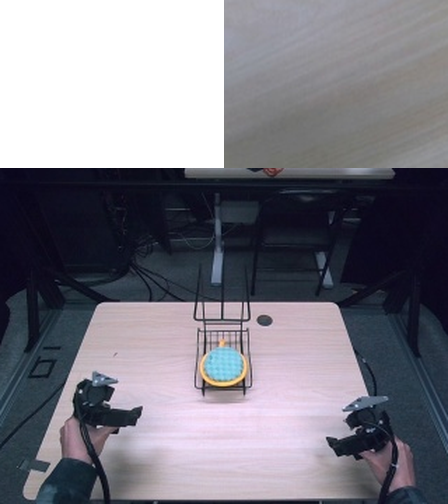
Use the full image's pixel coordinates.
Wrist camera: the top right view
In this image, the depth of the surface at x=279, y=2 is roughly 20 centimetres.
In this image, the depth of the surface at x=422, y=48 is roughly 21 centimetres.
In this image, the depth of the surface at x=409, y=131 is roughly 19 centimetres.
In this image, the depth of the surface at x=242, y=127 is roughly 18 centimetres.
